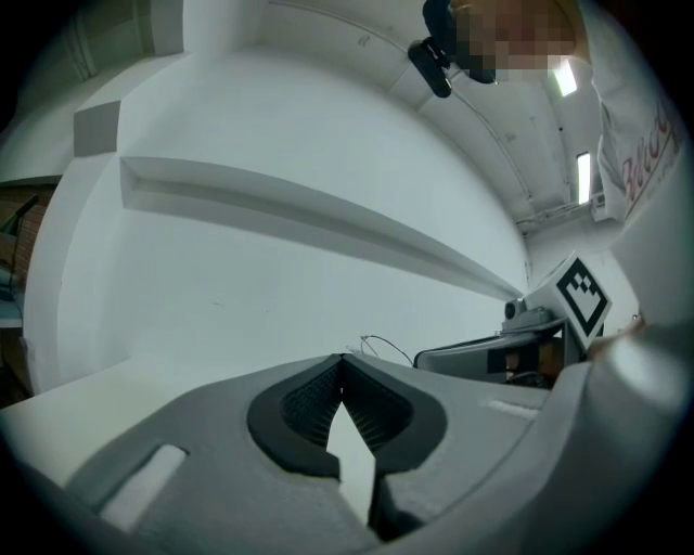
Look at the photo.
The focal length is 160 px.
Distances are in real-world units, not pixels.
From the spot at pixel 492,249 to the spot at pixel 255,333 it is 189 cm.
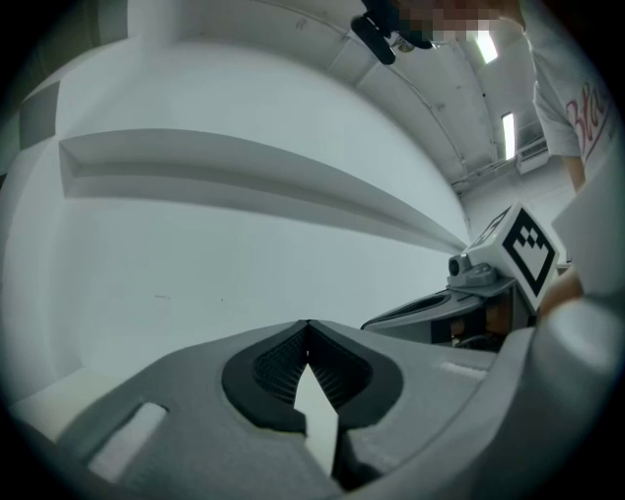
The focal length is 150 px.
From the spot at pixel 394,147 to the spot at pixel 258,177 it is 110 cm.
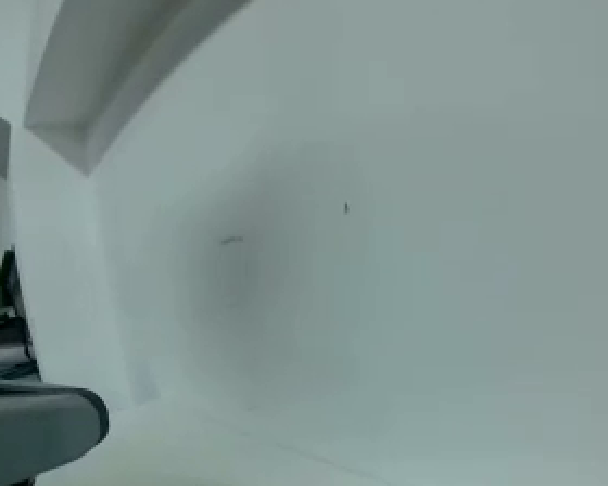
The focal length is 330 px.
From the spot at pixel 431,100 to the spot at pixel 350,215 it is 12 cm.
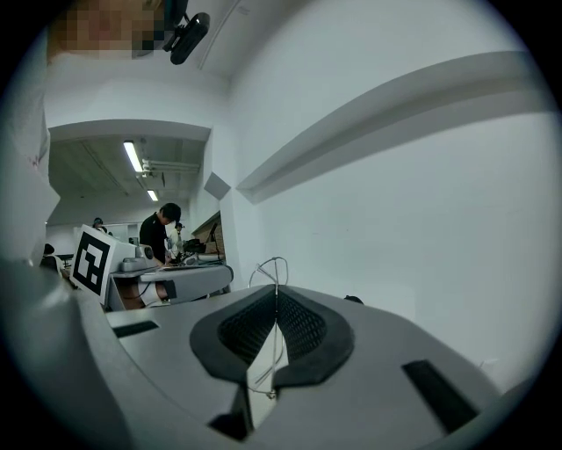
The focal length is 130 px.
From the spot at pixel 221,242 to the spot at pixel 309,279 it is 114 cm.
